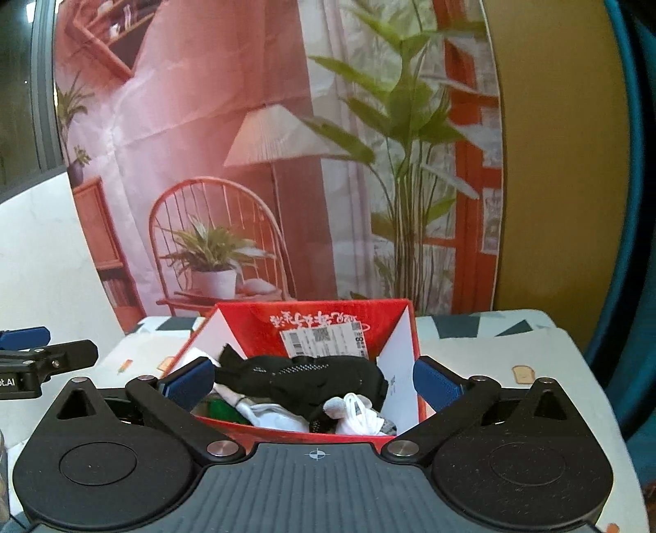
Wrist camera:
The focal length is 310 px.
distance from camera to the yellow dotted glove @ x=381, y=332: not in frame
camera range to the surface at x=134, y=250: 0.86 m
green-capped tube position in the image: can't see any green-capped tube
